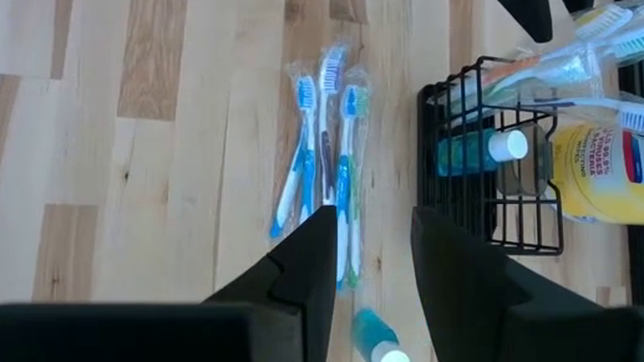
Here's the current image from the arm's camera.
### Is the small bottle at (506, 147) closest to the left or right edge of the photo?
Right

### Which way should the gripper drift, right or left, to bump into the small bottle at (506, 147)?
Right

